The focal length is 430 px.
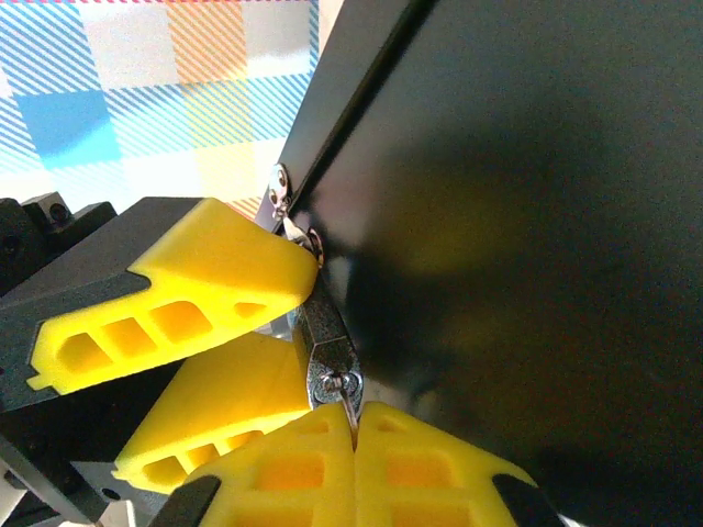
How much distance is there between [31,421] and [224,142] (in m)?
0.536

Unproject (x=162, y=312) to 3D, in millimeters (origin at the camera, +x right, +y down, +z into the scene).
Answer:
(-45, 11, 104)

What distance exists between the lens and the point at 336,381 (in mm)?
106

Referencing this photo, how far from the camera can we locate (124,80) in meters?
0.510

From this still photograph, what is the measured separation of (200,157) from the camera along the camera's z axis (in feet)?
1.961

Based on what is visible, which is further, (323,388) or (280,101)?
(280,101)

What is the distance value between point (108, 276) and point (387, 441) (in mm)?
70

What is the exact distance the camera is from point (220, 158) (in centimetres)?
61.0

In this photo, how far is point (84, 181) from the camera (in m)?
0.548

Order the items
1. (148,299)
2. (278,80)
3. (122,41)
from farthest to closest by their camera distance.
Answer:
1. (278,80)
2. (122,41)
3. (148,299)

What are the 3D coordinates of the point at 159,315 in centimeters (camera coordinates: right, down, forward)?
(-4.5, 1.2, 10.4)

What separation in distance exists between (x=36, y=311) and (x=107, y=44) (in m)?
0.508

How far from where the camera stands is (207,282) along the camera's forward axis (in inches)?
3.93

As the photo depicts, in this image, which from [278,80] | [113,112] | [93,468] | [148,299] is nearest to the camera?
[148,299]

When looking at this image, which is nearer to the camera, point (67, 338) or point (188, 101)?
point (67, 338)

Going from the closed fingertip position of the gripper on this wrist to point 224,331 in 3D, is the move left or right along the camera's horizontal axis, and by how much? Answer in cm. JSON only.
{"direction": "left", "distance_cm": 3.2}

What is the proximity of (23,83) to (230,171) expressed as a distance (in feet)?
0.825

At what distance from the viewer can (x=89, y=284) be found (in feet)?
0.313

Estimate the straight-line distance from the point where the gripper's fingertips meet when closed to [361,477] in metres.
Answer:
0.030

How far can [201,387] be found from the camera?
138 mm

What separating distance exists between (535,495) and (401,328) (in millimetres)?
50

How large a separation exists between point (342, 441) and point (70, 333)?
7.1 centimetres

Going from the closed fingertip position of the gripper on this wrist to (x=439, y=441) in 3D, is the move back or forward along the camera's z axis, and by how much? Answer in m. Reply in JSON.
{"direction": "back", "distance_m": 0.020}

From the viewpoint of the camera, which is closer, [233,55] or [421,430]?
[421,430]

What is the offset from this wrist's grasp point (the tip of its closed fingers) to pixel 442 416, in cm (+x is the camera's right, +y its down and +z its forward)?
(2.0, -0.2, 0.2)

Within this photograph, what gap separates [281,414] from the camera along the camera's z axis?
0.394 ft

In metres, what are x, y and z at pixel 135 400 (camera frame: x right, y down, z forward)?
(-0.069, 0.044, 0.140)
